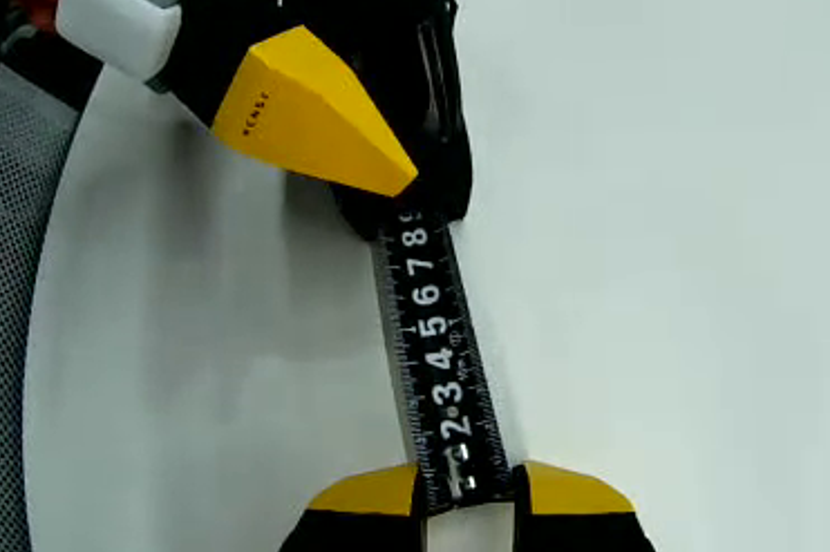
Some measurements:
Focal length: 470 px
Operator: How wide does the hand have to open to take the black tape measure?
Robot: approximately 0.023 m
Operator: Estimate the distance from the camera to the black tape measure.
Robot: approximately 0.124 m
